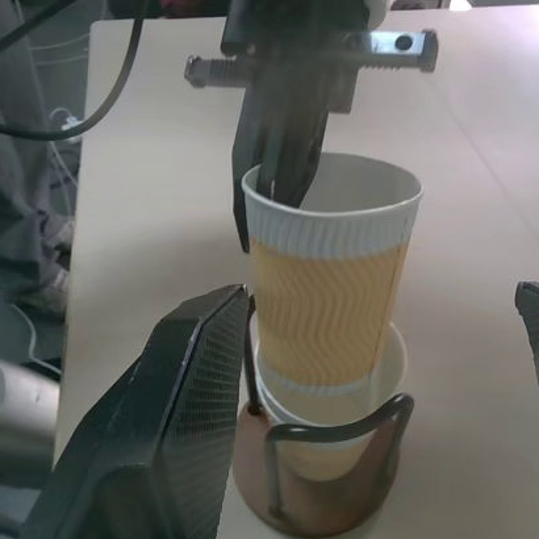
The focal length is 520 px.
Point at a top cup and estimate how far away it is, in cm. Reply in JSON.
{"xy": [328, 258], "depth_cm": 18.1}
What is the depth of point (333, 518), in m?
0.29
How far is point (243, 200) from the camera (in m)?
0.20
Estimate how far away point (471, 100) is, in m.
0.60
